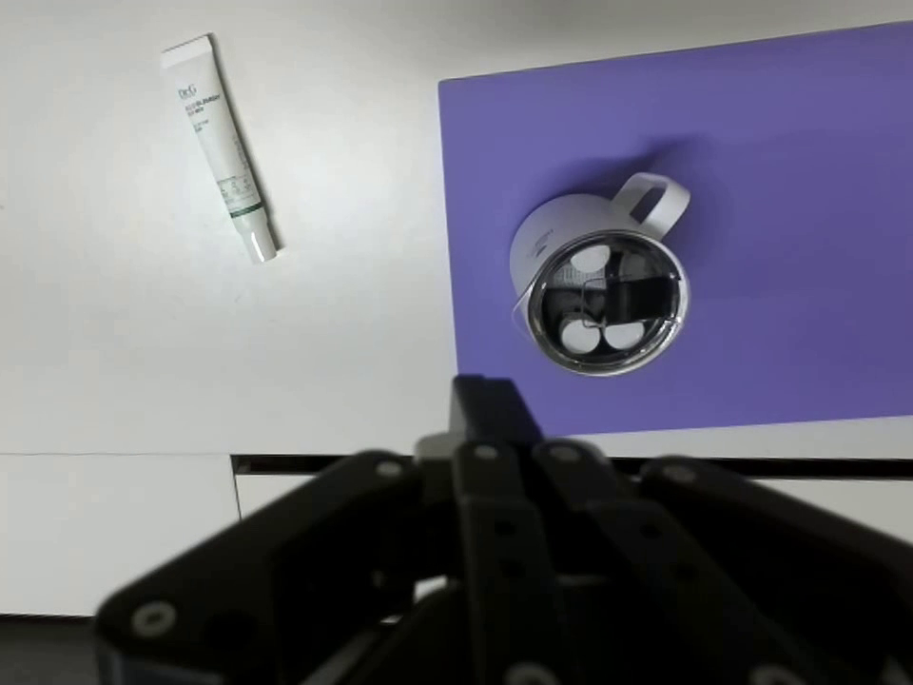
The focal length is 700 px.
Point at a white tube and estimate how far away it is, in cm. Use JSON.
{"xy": [221, 147], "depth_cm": 44.3}
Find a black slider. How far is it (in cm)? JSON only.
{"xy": [639, 299], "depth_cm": 37.9}
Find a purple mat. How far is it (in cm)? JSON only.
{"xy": [806, 256], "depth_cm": 45.4}
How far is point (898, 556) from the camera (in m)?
0.10
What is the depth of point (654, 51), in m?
0.41
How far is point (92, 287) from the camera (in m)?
0.51
